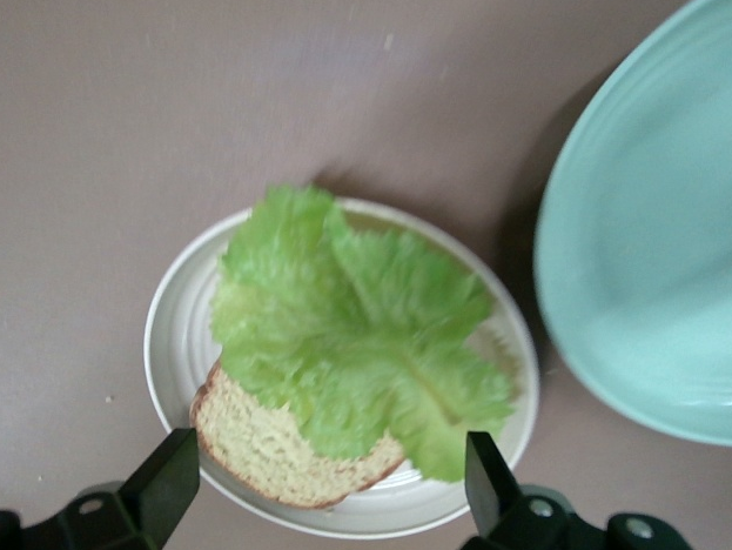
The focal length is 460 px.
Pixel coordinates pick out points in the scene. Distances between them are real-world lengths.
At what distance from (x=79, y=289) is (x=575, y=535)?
0.268m

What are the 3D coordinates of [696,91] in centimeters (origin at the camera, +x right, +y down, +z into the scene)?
(12.8, -7.1, 17.4)

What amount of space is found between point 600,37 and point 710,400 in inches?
6.76

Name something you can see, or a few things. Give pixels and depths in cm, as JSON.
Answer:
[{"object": "lettuce leaf", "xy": [354, 333], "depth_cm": 19.7}, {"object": "bread slice", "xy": [270, 445], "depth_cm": 24.0}]

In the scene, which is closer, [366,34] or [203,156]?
[366,34]

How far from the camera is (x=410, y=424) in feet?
0.669

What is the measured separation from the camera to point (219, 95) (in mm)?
208

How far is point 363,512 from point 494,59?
0.793 ft

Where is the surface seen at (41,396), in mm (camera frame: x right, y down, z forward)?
(-210, 79, 292)

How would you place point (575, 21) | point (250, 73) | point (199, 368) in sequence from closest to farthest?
1. point (575, 21)
2. point (250, 73)
3. point (199, 368)

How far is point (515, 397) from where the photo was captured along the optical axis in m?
0.215

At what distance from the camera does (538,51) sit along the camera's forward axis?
0.598ft

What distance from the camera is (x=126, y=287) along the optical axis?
0.252 metres

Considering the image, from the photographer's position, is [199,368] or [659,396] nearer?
[659,396]

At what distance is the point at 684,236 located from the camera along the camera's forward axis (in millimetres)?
196

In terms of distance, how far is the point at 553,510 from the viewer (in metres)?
0.102

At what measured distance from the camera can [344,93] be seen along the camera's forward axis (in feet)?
0.654

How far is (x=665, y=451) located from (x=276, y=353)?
21.2cm
